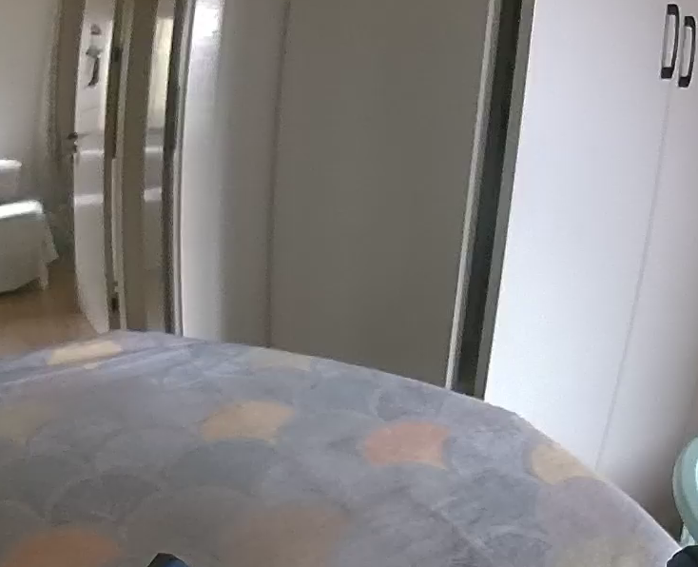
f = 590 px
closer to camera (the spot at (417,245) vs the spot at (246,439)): spot at (246,439)
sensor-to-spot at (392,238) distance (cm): 78.1
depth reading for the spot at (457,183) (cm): 66.0
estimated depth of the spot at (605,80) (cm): 65.9
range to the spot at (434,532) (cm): 24.1
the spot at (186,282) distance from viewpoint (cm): 105.5
